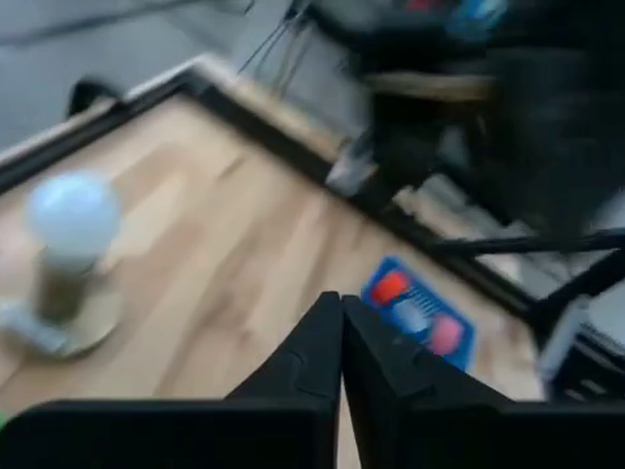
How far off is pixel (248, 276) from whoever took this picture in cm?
I'd say 50.4 centimetres.
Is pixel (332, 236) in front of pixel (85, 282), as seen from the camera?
No.
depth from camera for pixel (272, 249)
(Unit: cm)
About 55.5 centimetres.
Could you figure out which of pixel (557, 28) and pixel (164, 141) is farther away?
The farther one is pixel (164, 141).
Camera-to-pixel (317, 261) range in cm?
The depth is 58.0 centimetres.
